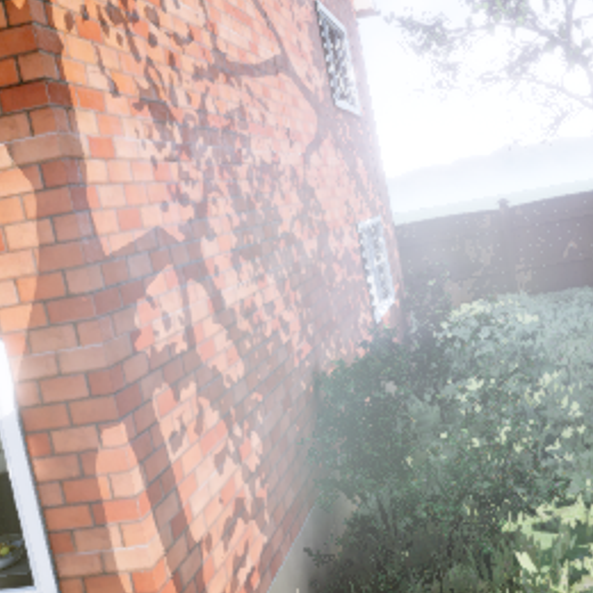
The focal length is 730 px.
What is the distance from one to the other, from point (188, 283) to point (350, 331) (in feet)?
13.6

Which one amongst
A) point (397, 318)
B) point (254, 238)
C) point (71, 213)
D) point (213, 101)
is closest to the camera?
point (71, 213)

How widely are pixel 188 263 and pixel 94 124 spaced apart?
1104mm

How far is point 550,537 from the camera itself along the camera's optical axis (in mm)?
6316

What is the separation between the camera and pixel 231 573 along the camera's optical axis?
15.0 feet

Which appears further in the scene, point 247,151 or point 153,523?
point 247,151

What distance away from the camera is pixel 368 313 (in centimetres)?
966

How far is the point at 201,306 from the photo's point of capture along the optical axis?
15.5 feet

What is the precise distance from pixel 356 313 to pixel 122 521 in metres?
5.55

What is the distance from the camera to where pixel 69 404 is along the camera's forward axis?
12.2 feet

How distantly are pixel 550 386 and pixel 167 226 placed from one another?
7.04m

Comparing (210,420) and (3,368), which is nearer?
(3,368)

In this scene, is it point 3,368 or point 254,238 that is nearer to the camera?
point 3,368

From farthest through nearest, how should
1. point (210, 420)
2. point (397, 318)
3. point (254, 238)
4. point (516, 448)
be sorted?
point (397, 318) → point (516, 448) → point (254, 238) → point (210, 420)

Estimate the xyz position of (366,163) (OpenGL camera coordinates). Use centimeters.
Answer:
(113, 212, -1130)

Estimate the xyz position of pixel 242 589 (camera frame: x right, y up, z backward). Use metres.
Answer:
(-0.29, -1.78, -4.70)

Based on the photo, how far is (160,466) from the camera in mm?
3970

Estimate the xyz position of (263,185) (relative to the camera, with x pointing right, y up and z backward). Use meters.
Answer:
(-0.25, 0.96, -6.26)

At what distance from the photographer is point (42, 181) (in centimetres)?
356

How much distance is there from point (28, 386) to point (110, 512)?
0.72m

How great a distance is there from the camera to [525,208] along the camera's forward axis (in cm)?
1691

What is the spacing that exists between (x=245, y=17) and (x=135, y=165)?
294 centimetres

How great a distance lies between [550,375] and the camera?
10.9 m
